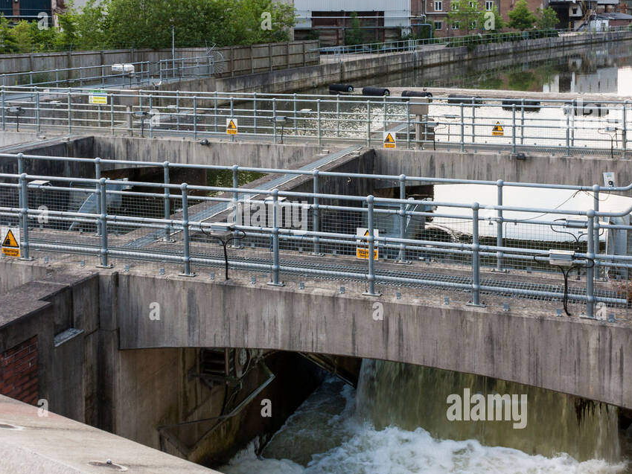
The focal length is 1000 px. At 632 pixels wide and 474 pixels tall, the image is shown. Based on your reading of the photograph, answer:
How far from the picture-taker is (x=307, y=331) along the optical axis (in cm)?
1073

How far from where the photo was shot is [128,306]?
1139 cm

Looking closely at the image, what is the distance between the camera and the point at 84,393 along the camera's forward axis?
436 inches

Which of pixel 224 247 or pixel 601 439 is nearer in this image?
pixel 224 247

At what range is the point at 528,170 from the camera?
23.0m

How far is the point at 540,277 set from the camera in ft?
35.9

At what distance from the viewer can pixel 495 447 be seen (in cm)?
1603

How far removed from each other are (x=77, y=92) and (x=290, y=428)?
16.3 m

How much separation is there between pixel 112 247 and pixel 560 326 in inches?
219

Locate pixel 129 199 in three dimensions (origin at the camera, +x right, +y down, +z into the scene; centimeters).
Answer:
(-444, -89, 2353)

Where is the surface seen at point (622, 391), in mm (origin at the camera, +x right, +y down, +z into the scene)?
(2902, 1468, 9573)

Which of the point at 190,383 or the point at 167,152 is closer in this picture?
the point at 190,383

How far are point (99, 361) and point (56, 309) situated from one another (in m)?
1.17

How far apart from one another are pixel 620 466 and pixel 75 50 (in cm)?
4148

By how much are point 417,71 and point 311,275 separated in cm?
6980

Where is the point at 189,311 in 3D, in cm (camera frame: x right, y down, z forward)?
(-142, 84, 1114)

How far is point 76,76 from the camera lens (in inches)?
1798

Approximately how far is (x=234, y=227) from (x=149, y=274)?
1.16 meters

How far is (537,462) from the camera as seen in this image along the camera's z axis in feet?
51.0

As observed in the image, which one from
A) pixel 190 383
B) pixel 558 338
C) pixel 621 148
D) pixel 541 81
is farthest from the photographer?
pixel 541 81

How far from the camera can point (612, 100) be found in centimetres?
3524

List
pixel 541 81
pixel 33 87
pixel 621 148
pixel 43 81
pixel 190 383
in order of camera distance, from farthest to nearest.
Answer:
pixel 541 81, pixel 43 81, pixel 33 87, pixel 621 148, pixel 190 383

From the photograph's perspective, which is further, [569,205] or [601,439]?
[569,205]
